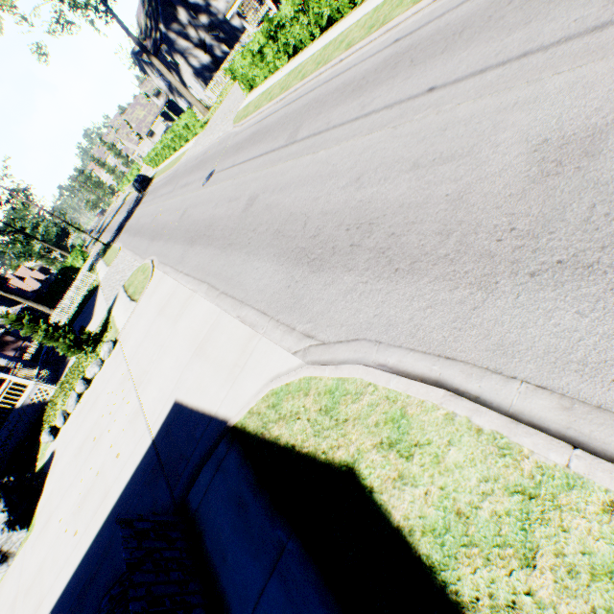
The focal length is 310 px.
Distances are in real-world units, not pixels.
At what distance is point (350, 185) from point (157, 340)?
718 centimetres

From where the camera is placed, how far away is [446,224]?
4.07 metres

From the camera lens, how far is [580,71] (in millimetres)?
3777

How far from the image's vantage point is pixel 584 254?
283 centimetres

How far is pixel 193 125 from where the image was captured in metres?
26.9

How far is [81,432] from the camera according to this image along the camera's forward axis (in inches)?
407

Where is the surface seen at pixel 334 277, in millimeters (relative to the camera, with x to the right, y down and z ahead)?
(453, -485, 5090)

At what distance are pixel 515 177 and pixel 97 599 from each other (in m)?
9.19

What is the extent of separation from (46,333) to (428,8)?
1770cm

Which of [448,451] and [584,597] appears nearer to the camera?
[584,597]

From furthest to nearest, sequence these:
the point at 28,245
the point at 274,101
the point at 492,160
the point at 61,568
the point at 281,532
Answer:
the point at 28,245 > the point at 274,101 > the point at 61,568 > the point at 492,160 > the point at 281,532

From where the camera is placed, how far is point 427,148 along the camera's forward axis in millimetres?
5059

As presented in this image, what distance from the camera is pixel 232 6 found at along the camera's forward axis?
85.5 ft

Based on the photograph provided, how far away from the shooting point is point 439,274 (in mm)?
3775

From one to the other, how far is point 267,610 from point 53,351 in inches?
880

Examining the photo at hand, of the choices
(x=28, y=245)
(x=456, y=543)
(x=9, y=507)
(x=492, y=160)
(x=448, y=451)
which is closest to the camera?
(x=456, y=543)

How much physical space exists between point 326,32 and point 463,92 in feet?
38.7

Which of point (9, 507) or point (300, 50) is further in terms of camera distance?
point (300, 50)

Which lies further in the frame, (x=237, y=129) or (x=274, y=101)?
(x=237, y=129)

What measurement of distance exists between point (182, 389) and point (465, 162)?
6734 mm

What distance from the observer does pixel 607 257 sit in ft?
8.85

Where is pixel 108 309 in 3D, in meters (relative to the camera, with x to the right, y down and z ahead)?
(-11.01, 0.13, 17.06)

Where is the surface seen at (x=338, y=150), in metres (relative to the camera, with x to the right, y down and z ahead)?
(0.74, -3.72, 7.28)
